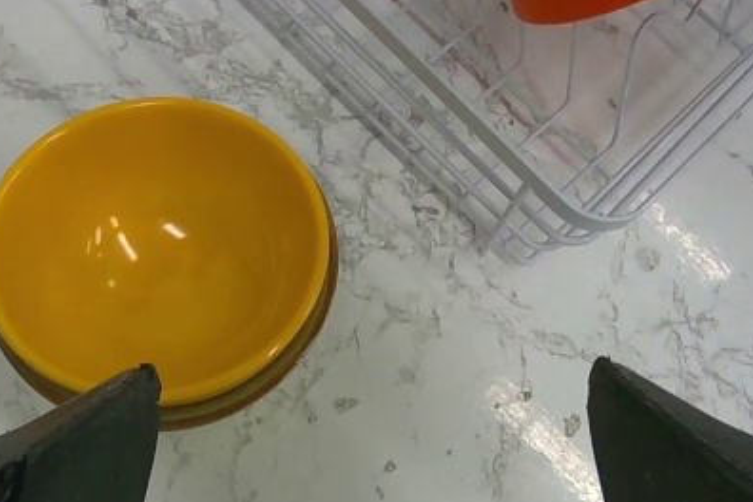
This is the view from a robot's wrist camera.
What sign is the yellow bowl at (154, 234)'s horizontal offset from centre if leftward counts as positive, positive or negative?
positive
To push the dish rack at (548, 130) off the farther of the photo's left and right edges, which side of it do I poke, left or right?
right
